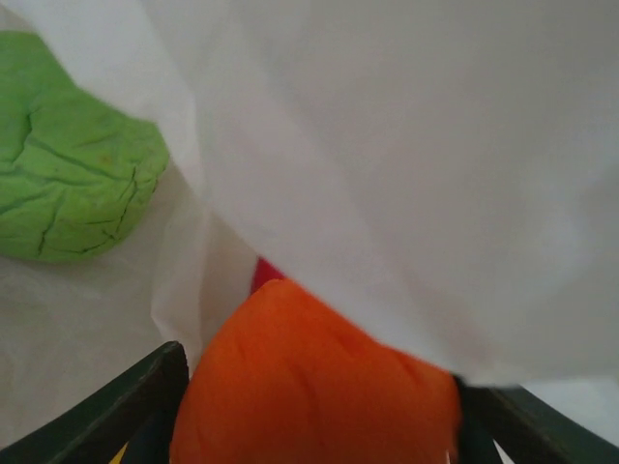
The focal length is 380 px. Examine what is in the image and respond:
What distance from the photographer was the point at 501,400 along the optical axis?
0.243ft

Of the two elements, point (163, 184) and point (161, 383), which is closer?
point (161, 383)

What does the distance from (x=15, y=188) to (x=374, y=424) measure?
11.2cm

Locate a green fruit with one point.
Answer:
(68, 164)

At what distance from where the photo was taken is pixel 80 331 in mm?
138

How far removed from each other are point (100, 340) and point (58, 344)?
0.043 feet

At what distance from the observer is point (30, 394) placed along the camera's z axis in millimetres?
125

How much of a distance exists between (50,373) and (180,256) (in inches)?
2.42

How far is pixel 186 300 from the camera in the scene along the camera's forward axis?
158mm

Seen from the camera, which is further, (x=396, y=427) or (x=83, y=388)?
(x=83, y=388)

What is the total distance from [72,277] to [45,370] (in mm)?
33

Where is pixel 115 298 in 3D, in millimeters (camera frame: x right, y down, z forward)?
(-74, 27, 146)

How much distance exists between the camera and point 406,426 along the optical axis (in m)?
0.07

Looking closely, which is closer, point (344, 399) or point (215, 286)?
point (344, 399)

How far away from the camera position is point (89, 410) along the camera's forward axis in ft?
0.23

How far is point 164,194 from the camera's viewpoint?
0.17 m

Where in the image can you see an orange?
[309, 378]

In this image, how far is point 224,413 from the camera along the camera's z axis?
0.248ft

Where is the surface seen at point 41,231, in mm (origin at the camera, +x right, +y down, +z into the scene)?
(-80, 1, 113)
